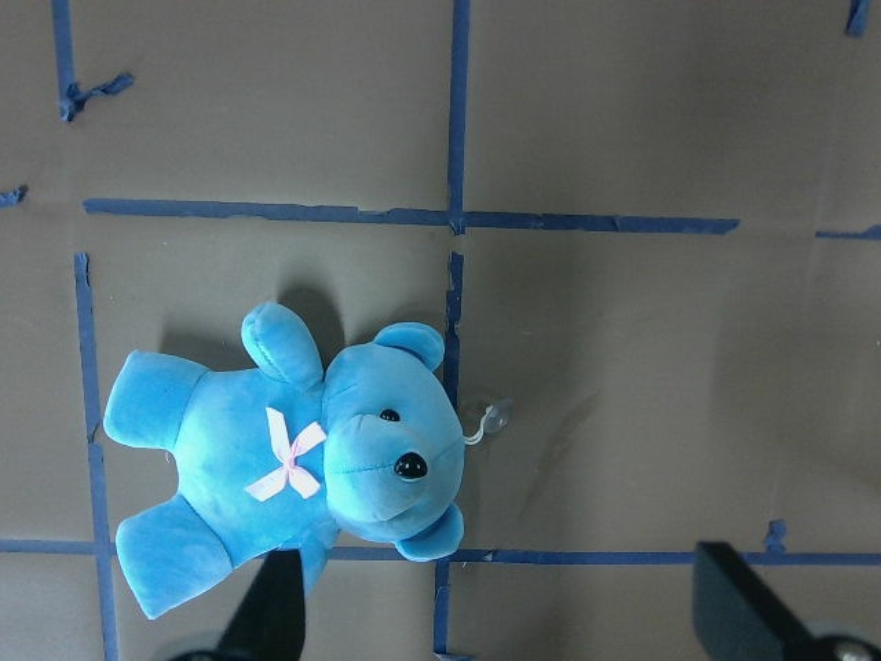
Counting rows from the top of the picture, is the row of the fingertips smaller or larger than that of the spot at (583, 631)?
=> Smaller.
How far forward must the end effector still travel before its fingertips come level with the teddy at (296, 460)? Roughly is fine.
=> 22 cm.
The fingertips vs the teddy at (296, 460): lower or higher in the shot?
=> Lower.
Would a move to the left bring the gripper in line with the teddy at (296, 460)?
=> Yep.
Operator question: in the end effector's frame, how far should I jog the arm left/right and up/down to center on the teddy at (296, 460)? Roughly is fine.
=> Left: 10 cm and down: 4 cm.
